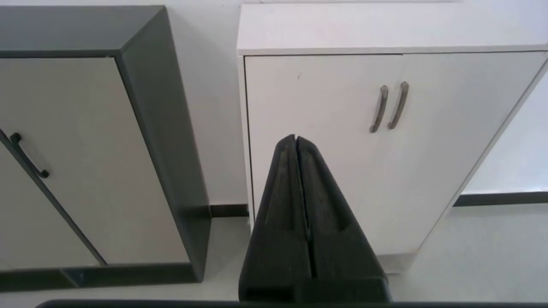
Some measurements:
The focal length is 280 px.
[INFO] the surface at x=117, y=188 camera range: 23in
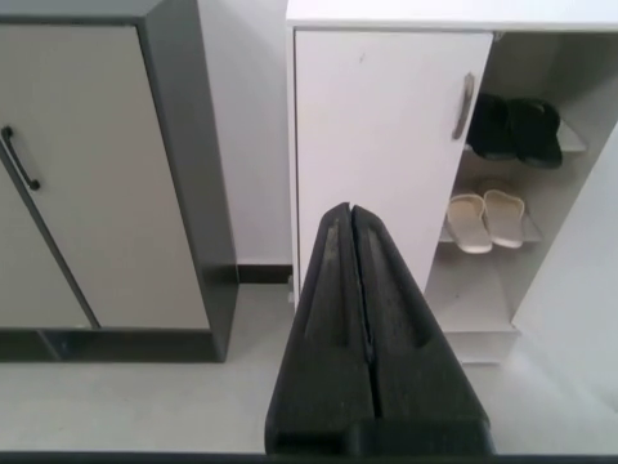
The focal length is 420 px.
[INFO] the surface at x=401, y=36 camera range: 20in
